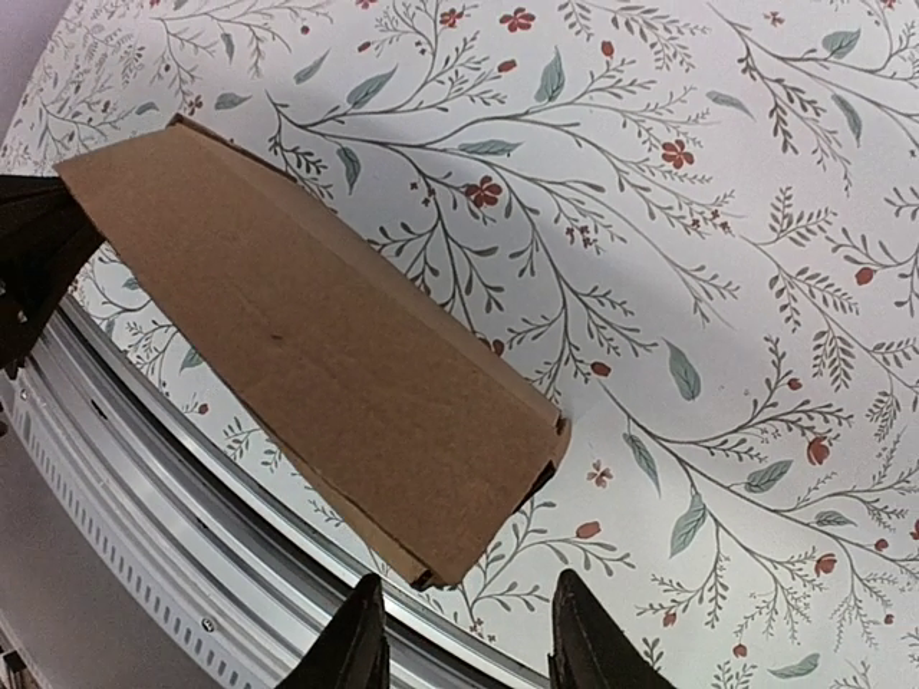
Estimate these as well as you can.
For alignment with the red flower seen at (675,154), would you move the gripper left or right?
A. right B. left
A
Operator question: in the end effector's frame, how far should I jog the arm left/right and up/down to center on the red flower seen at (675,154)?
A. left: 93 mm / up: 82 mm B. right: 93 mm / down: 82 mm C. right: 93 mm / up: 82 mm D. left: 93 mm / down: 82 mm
C
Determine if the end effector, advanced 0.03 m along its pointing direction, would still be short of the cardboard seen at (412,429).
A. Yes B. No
B
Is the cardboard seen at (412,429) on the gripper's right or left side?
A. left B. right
A
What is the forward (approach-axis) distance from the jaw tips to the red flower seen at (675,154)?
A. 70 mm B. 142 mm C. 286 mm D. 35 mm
B
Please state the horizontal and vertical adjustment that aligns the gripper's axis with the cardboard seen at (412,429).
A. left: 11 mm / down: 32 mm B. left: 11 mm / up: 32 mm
B
